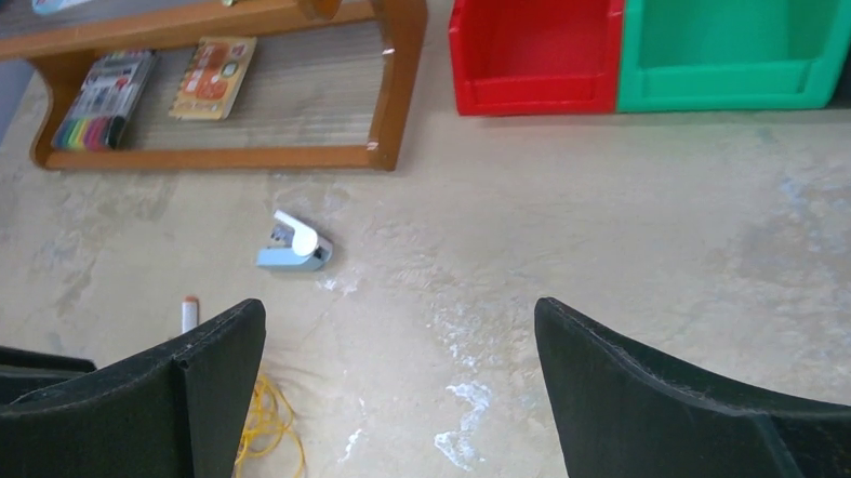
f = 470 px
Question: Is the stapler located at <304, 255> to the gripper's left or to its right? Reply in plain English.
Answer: To bring the tool in line with the stapler located at <304, 255>, nudge it left.

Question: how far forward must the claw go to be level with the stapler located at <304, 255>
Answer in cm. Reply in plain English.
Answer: The along-axis distance from the fingertips to the stapler located at <304, 255> works out to 16.7 cm.

